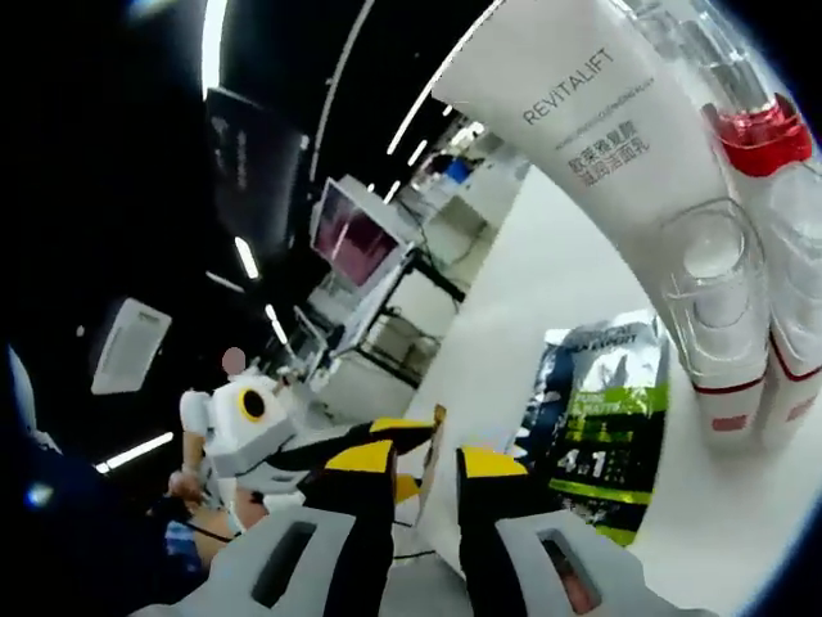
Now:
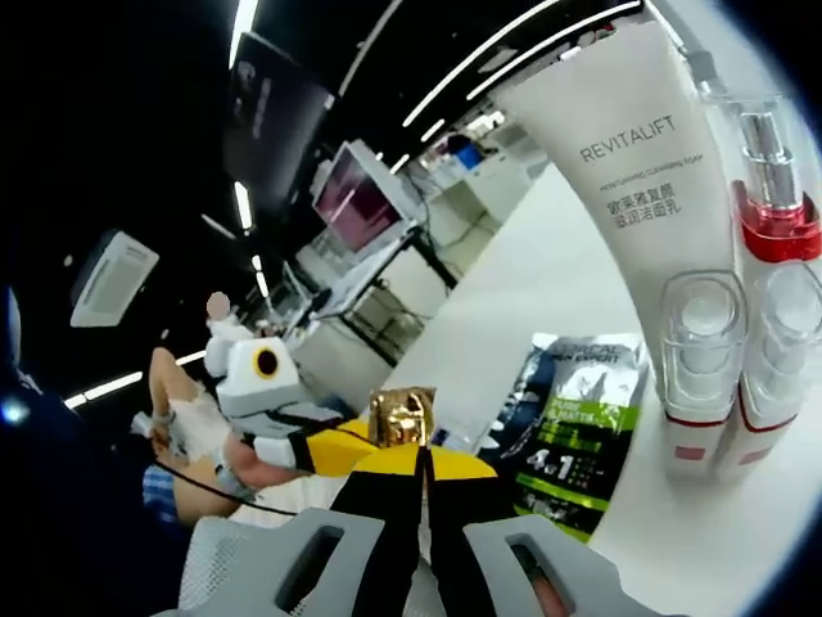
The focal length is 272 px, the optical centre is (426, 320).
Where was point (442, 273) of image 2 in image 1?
[451, 290]
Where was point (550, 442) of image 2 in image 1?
[579, 440]
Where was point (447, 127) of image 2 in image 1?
[431, 148]
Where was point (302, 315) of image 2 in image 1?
[322, 356]
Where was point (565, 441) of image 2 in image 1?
[594, 436]
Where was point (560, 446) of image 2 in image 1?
[590, 443]
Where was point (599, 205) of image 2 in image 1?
[559, 166]
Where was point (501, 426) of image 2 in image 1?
[526, 432]
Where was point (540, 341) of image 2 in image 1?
[553, 337]
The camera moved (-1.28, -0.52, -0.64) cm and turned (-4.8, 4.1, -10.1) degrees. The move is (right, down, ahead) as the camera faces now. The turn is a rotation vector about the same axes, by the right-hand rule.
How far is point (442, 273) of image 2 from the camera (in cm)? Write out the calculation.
Match in image 1: (451, 290)
Lens distortion: small
Corrected for the turn = (451, 290) rotated by (4.8, -4.1, 10.1) degrees = (439, 270)
Parallax in x = 439 − 442 = -3 px, too small to triangulate
Depth by eye ≈ 81.3 cm
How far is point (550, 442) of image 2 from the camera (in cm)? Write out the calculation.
Match in image 1: (579, 440)
Lens distortion: too large to triangulate
Depth by eye ≈ 16.7 cm
